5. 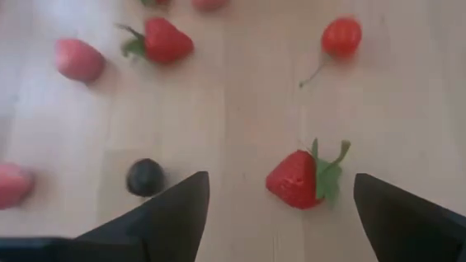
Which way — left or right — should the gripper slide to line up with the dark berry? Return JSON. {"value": "left"}
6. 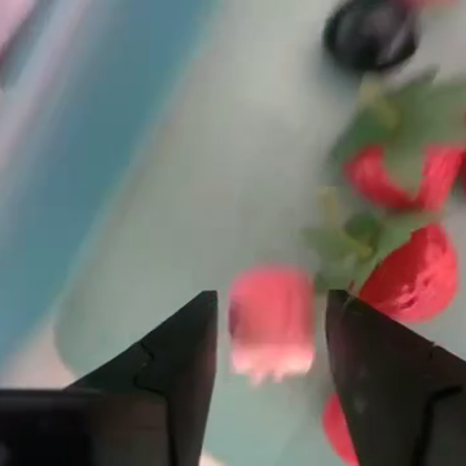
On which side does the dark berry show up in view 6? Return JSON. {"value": "right"}
